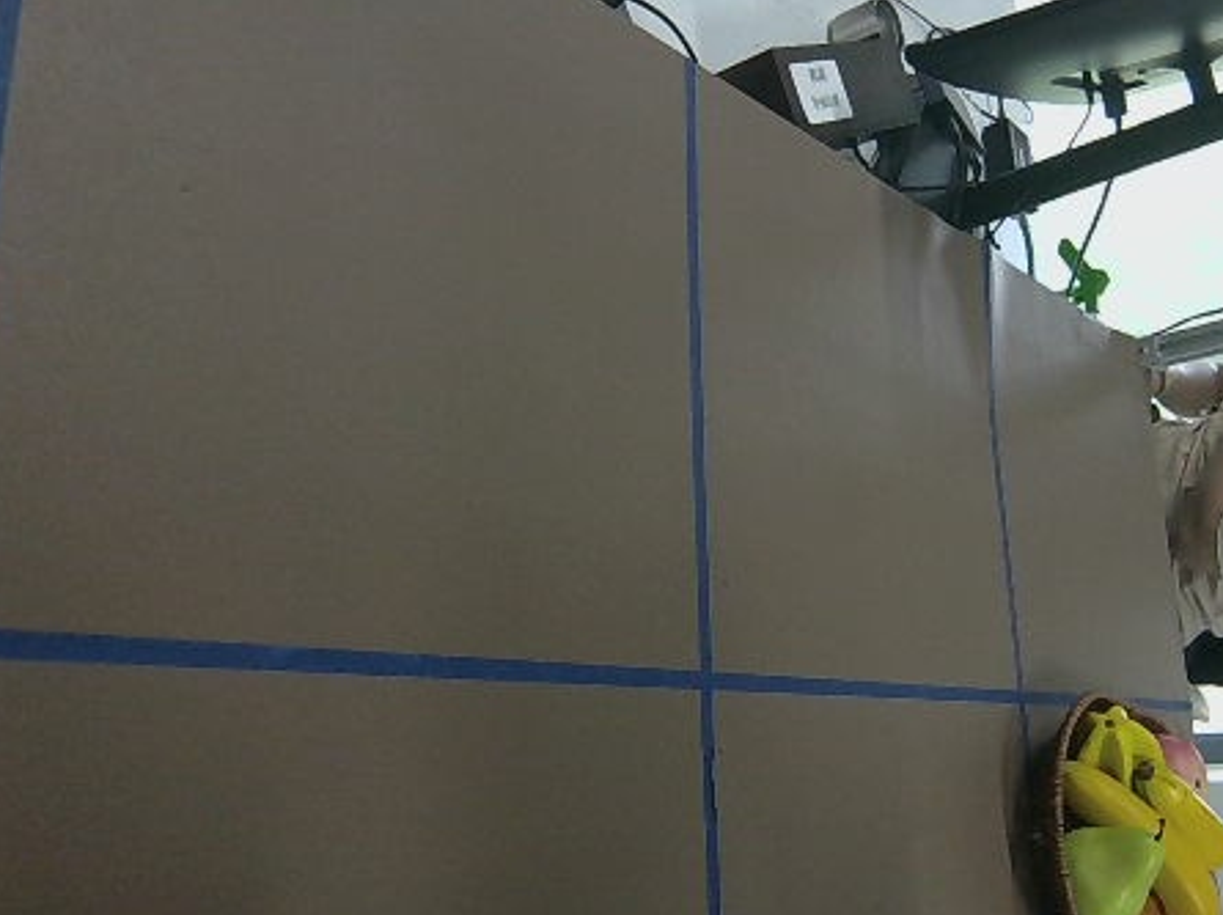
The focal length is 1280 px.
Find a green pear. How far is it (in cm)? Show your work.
Pixel: (1114, 864)
Endpoints: (1070, 882), (1155, 882)
Apparent size = 1155 − 1070 = 85 px
True size ≈ 6.3 cm
Depth = focal length × true size ÷ apparent size = 1280 × 6.3 ÷ 85 = 94.9 cm
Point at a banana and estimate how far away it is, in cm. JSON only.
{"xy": [1194, 822], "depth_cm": 100.7}
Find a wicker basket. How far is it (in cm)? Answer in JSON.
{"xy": [1053, 817], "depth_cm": 95.8}
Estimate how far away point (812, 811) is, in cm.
77.0
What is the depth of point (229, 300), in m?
0.52
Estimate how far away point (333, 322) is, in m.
0.56
